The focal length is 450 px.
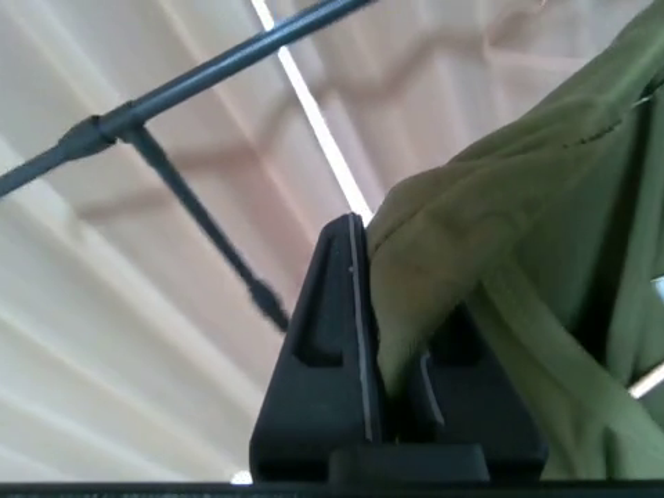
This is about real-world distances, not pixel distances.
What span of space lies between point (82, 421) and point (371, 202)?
2.875 ft

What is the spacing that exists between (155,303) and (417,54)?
0.614m

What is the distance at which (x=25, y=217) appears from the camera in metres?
0.740

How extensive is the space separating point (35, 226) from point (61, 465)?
0.778 meters

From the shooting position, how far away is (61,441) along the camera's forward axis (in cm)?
112.8

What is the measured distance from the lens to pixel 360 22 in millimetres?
632

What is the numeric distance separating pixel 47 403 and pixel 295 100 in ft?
2.930

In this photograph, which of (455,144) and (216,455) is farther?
(216,455)

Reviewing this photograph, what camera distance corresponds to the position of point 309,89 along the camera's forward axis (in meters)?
0.627

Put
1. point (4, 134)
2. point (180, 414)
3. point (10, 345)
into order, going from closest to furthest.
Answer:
1. point (4, 134)
2. point (10, 345)
3. point (180, 414)

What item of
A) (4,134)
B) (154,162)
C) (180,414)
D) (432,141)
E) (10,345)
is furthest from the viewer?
(180,414)

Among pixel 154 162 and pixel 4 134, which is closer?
pixel 154 162

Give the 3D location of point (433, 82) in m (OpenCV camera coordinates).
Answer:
(0.152, -0.249, 0.677)

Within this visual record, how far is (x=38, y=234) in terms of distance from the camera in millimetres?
763

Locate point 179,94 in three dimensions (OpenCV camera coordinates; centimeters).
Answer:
(-15.2, -15.4, 45.5)

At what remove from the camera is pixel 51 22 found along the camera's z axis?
53.8 centimetres

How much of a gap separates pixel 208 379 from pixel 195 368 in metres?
0.052

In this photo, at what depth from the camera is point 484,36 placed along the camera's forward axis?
64.7cm

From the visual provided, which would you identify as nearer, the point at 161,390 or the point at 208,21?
the point at 208,21

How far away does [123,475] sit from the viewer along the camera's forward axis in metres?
1.235

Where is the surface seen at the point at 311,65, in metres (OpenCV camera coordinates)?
(-0.026, -0.245, 0.608)

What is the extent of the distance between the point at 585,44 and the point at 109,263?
32.46 inches

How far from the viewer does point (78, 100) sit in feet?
2.010
